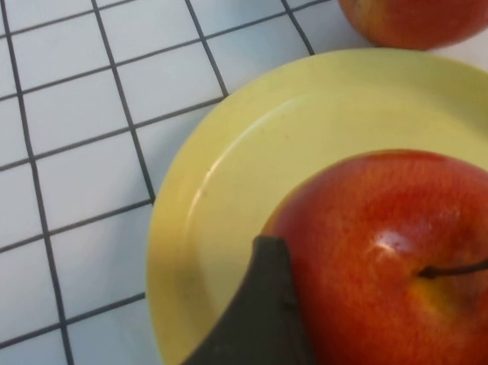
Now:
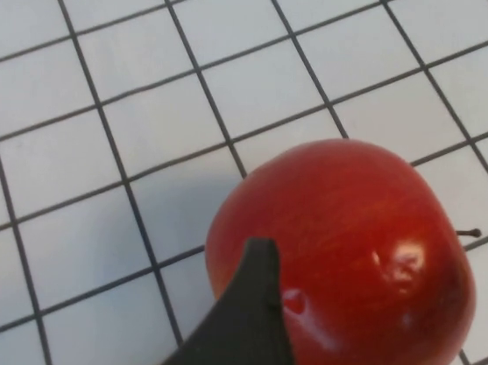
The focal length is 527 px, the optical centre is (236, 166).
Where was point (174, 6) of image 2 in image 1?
out of view
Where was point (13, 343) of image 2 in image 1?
[176, 64]
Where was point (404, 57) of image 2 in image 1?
out of view
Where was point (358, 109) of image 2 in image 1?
out of view
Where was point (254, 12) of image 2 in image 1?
out of view
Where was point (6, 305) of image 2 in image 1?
[169, 42]
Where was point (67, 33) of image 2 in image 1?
out of view
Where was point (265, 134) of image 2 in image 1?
out of view
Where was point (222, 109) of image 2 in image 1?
out of view
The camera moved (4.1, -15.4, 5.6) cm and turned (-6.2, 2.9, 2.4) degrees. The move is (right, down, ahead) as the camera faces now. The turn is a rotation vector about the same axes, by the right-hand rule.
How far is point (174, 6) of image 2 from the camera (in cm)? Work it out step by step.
In image 1: out of view, so can't triangulate
Depth ≈ 26.3 cm
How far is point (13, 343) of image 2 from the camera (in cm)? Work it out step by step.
In image 1: (176, 64)
Lens distortion: small
Without the rotation = (176, 64) rotated by (6.2, -2.9, -2.4) degrees = (141, 6)
Shift in y = 6 − 343 = -337 px
Pixels from centre = 6 − 166 = -160 px
Depth = (focal length × move down − pixels from centre × move ahead) / shift = (527 × (-15.4) − (-160) × 5.6) / (-337) = (-8115.8 − (-896)) / (-337) = -7219.8 / (-337) = 21.4 cm
